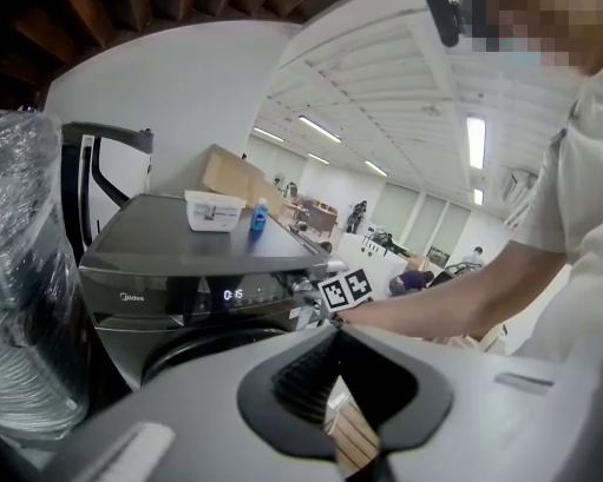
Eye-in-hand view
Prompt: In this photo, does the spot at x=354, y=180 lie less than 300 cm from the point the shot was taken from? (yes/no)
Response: No

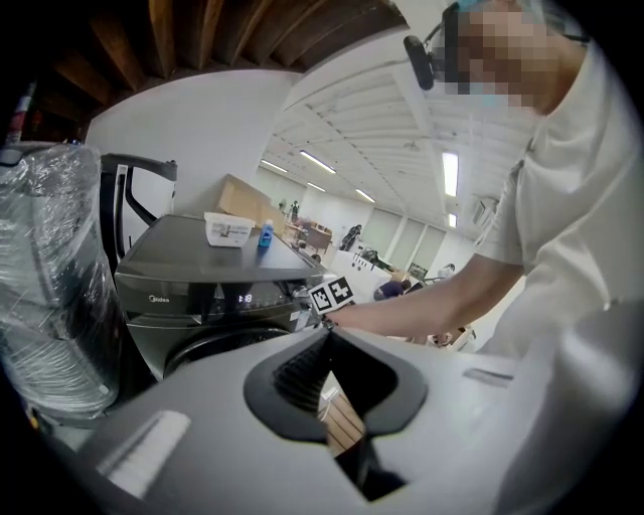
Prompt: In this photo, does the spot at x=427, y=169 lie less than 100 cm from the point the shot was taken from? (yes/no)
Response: No

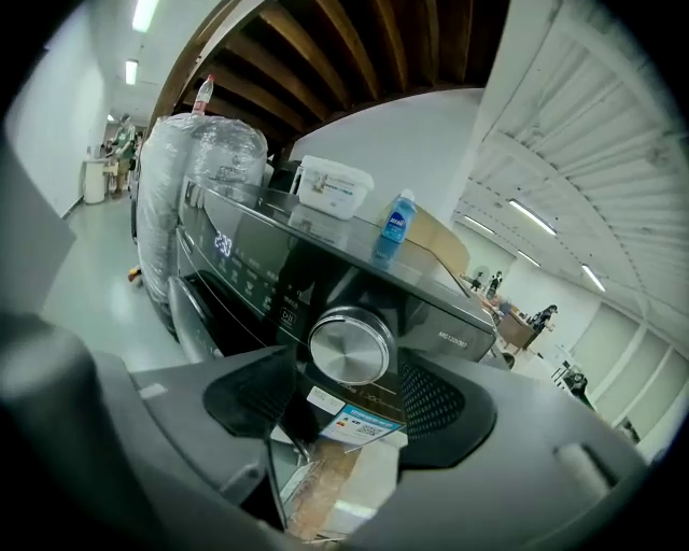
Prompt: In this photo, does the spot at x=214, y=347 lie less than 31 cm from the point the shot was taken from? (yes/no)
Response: Yes

